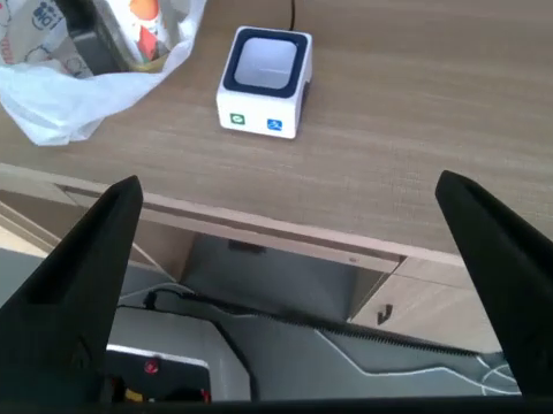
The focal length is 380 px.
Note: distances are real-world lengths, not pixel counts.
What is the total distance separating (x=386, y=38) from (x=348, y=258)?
0.305 metres

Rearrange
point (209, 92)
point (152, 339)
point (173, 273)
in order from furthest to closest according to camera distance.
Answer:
1. point (173, 273)
2. point (152, 339)
3. point (209, 92)

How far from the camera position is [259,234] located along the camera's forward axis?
49.9 centimetres

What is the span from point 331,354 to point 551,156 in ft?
2.436

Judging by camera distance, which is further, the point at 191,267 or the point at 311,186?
the point at 191,267

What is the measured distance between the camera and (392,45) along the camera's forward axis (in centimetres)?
51.6

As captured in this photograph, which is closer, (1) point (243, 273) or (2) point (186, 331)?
(2) point (186, 331)

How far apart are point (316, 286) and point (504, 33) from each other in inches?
29.83

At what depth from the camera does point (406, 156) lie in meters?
0.439

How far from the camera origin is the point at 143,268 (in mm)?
1122

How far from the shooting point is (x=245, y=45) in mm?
436

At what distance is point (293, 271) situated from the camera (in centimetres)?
110.7

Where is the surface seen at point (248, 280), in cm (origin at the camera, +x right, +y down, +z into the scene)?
(-8.4, 21.4, 109.9)

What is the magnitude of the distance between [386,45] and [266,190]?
0.273m

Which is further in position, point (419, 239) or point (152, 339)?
point (152, 339)

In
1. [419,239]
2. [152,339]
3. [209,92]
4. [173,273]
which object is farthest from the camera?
[173,273]

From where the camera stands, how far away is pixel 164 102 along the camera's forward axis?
486mm

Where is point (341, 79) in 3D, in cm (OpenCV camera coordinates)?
(8.4, -16.5, 49.2)

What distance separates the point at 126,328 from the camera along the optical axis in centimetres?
87.9

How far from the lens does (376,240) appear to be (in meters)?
0.401

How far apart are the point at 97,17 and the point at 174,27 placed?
3.91 inches

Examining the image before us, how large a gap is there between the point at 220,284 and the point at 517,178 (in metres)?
0.838

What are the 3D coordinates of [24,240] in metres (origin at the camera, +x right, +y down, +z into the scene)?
(-0.647, 0.088, 0.929)
